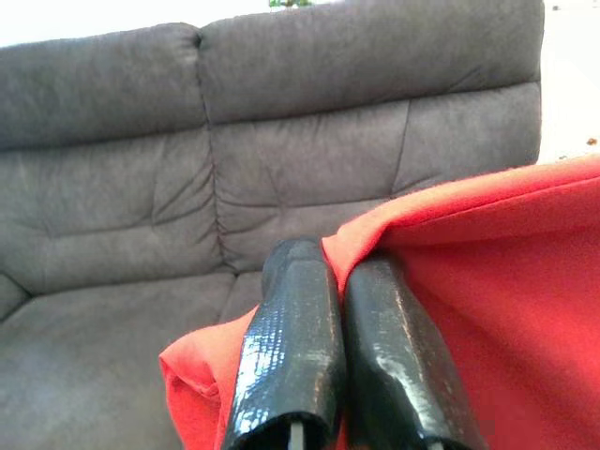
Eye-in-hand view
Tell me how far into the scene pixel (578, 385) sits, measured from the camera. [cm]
8.5 cm

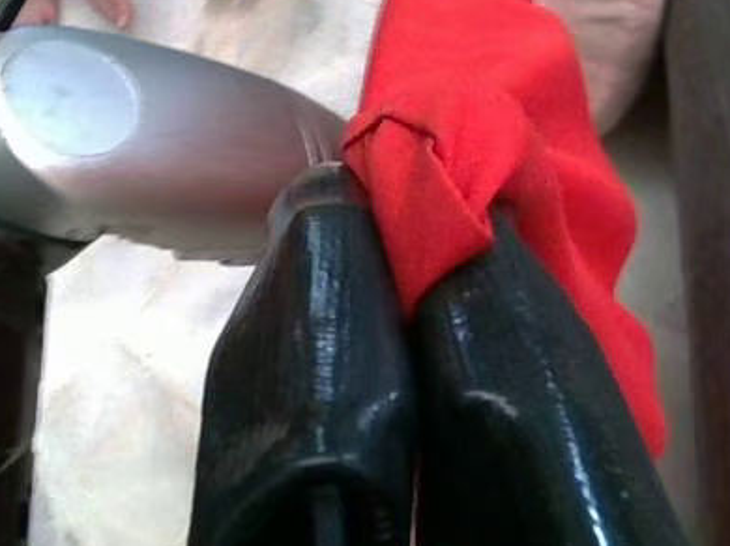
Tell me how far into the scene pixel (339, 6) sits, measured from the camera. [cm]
104.2 cm

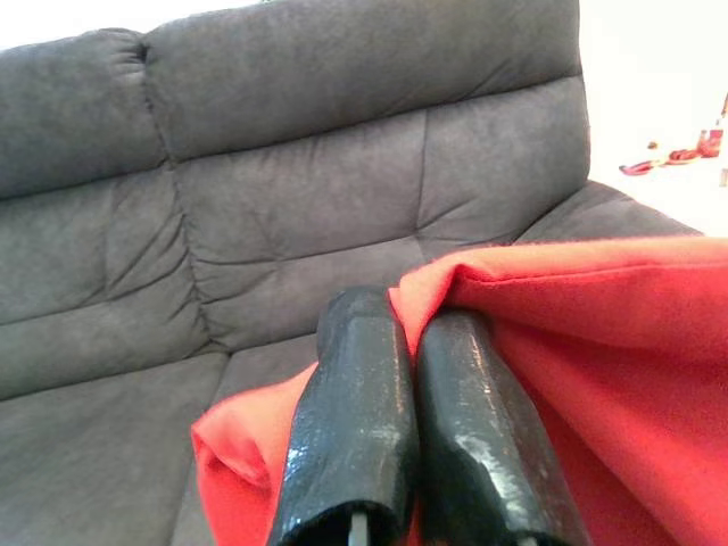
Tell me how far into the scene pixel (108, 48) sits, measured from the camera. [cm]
69.0 cm

